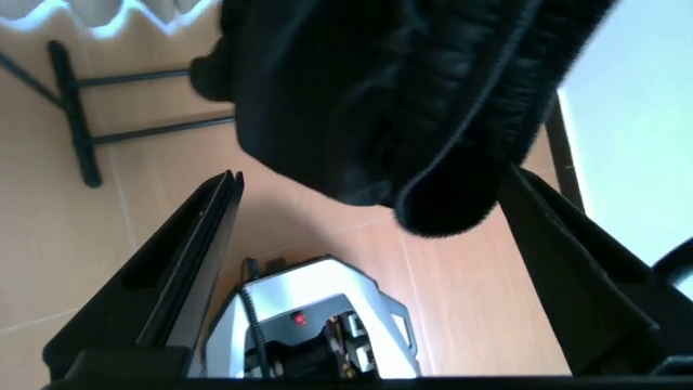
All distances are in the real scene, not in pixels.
What is the distance between the spot at pixel (96, 165) and the spot at pixel (155, 191), measured point to point? 16 centimeters
How far from the camera would you say the spot at pixel (131, 73) is? 104 centimeters
Estimate depth: the spot at pixel (115, 111). 102 centimeters
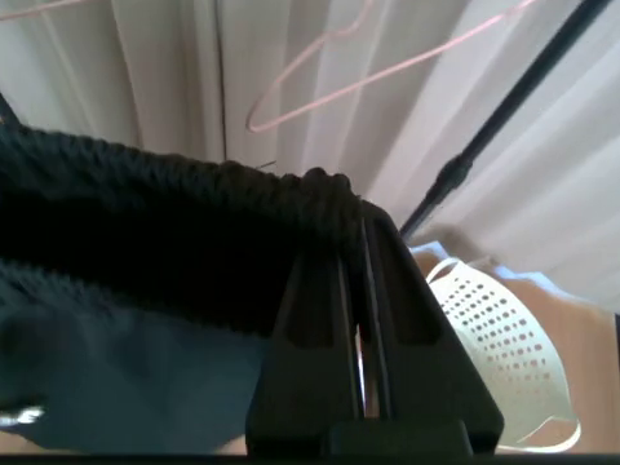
What is the distance between the spot at pixel (470, 304) and the spot at pixel (140, 93), measured point to point? 102 centimeters
How far from the camera would you say the spot at pixel (140, 93) is? 99 centimeters
Estimate depth: the spot at pixel (180, 31). 88 centimeters
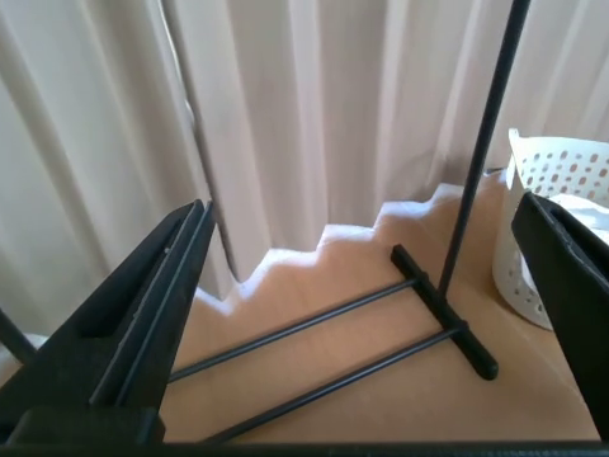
What is the distance between the spot at pixel (381, 325) and the spot at pixel (376, 187), measured point to point? 35 centimeters
How far from the camera would you say the spot at pixel (407, 156) is? 111 centimeters
Estimate depth: the spot at pixel (381, 325). 99 centimeters
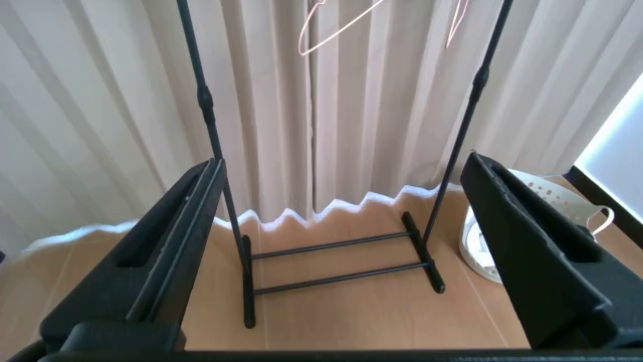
What is the distance between the spot at pixel (299, 323) and the spot at pixel (503, 74), measured point to point? 122 centimeters
How far from the camera would you say the spot at pixel (299, 323) is? 122 centimeters
Estimate depth: the spot at pixel (328, 311). 126 centimeters
